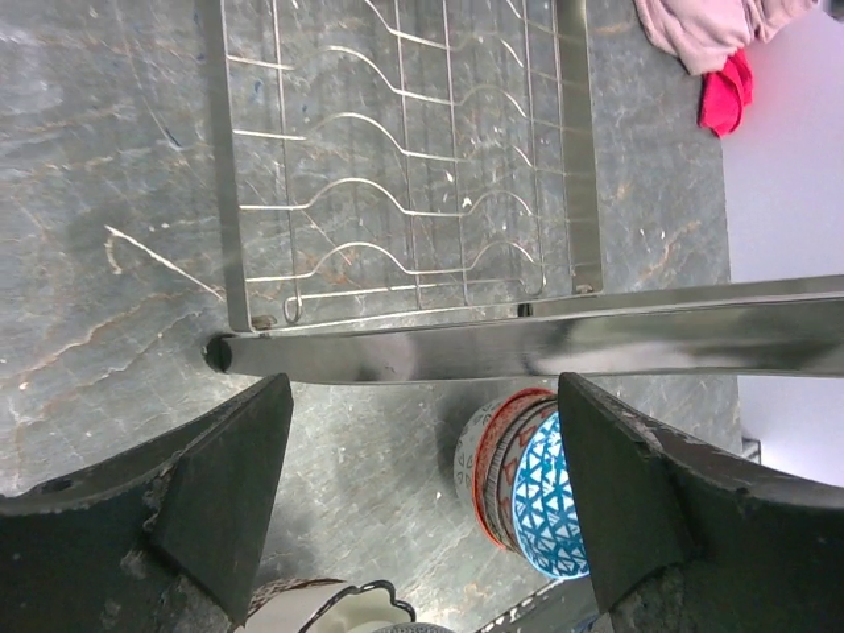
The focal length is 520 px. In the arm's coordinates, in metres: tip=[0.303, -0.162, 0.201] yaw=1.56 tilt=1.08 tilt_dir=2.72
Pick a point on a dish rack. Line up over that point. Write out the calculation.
Dish rack: pixel (405, 154)
Where the gripper would land: (333, 374)
Offset right in the image ~ 0.124 m
Offset up in the image ~ 0.153 m
Image right, in the arm's axes = (cos(yaw), sin(yaw)) = (cos(1.56), sin(1.56)) = (0.011, 1.000)
Image up, in the arm's axes = (-sin(yaw), cos(yaw)) = (-1.000, 0.011)
Move = offset right * image right + offset up * image up = 0.124 * (0.011, 1.000) + 0.153 * (-1.000, 0.011) = (-0.152, 0.126) m
Goal = tip + move = (0.303, -0.162) + (-0.152, 0.126) = (0.151, -0.036) m
Length of the move = sqrt((-0.152)**2 + 0.126**2) = 0.197 m
Lined up to begin with (within 0.02 m)? 0.197 >= 0.02, so no
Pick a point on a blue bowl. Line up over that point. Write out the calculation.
Blue bowl: pixel (546, 524)
Where the gripper would land: (333, 374)
Offset right in the image ~ 0.170 m
Offset up in the image ~ -0.102 m
Image right, in the arm's axes = (cos(yaw), sin(yaw)) = (cos(1.56), sin(1.56)) = (0.011, 1.000)
Image up, in the arm's axes = (-sin(yaw), cos(yaw)) = (-1.000, 0.011)
Move = offset right * image right + offset up * image up = 0.170 * (0.011, 1.000) + (-0.102) * (-1.000, 0.011) = (0.104, 0.169) m
Goal = tip + move = (0.303, -0.162) + (0.104, 0.169) = (0.407, 0.007) m
Length of the move = sqrt(0.104**2 + 0.169**2) = 0.198 m
Lined up to begin with (within 0.02 m)? 0.198 >= 0.02, so no
